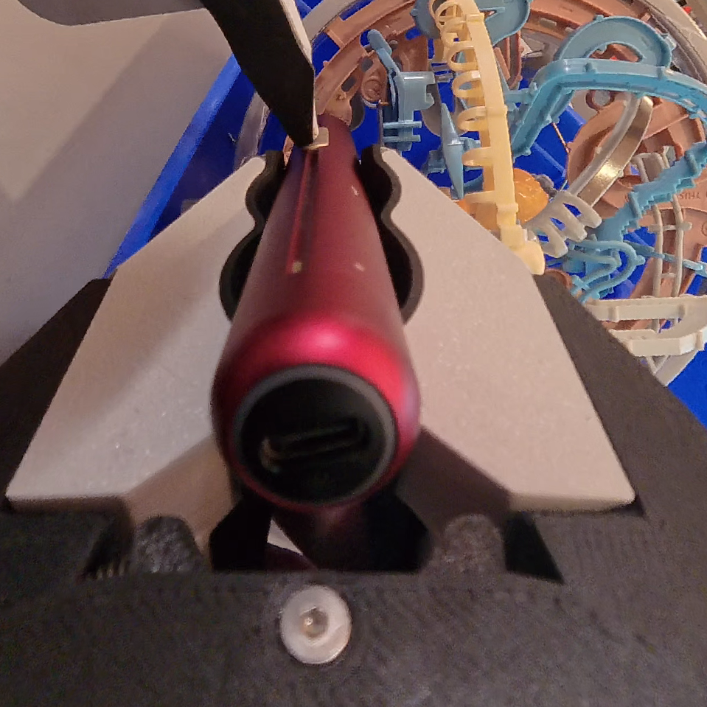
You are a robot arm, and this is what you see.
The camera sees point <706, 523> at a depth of 6.9cm.
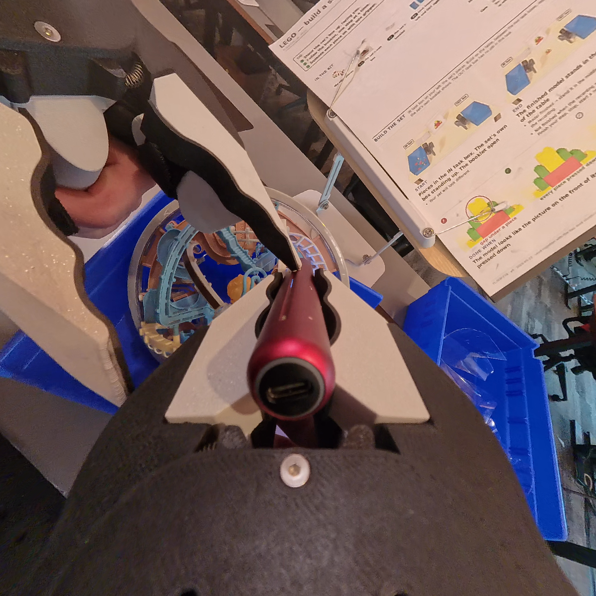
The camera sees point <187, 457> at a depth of 5.1cm.
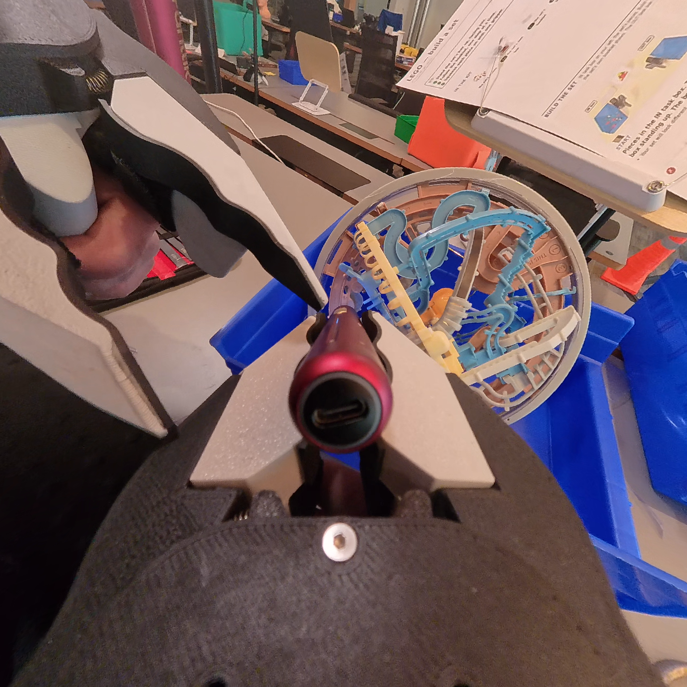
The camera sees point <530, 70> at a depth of 32.1cm.
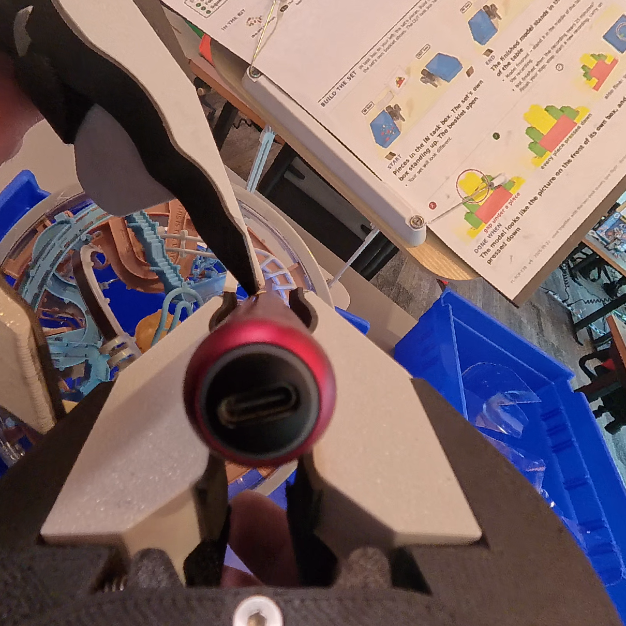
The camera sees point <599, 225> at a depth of 421.2cm.
